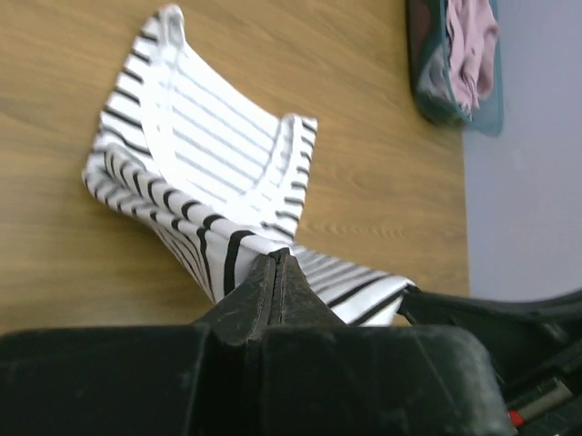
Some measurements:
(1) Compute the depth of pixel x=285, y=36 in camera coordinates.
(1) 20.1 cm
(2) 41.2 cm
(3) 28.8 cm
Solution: 2
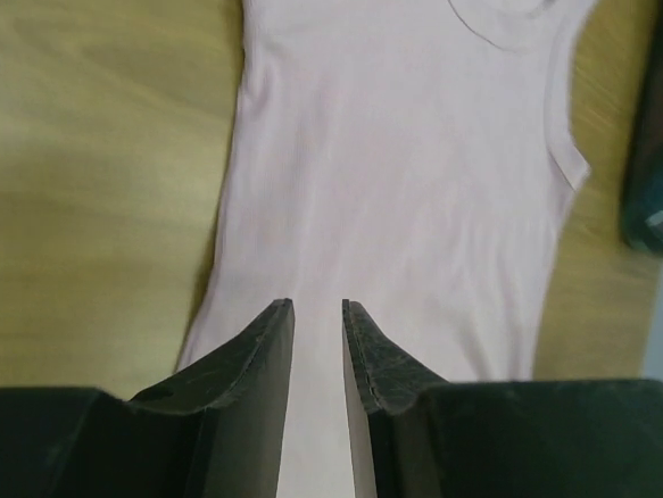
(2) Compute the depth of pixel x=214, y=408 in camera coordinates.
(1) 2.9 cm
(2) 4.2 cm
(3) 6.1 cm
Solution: 3
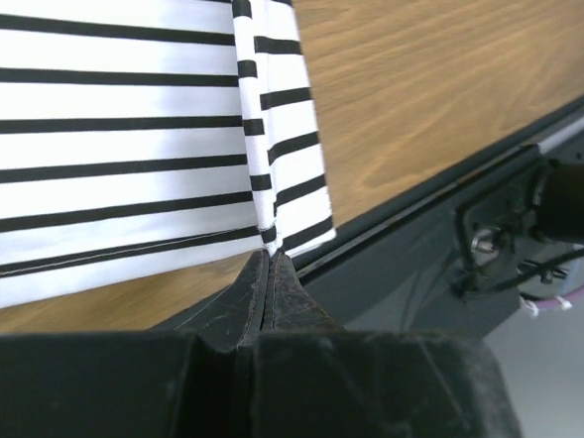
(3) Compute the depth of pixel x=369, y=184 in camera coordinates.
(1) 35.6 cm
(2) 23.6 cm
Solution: 2
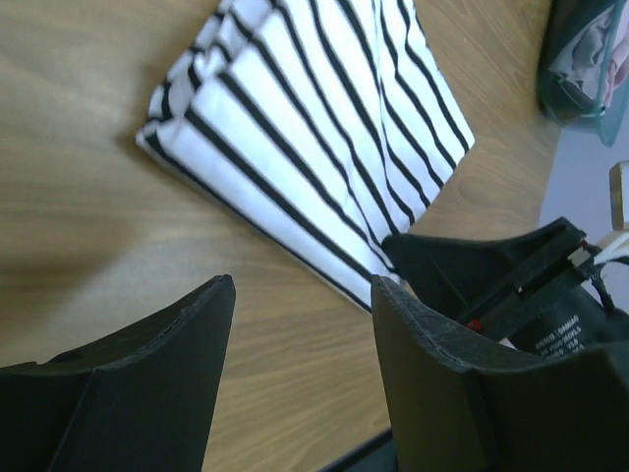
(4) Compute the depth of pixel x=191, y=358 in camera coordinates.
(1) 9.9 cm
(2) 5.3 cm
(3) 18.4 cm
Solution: 1
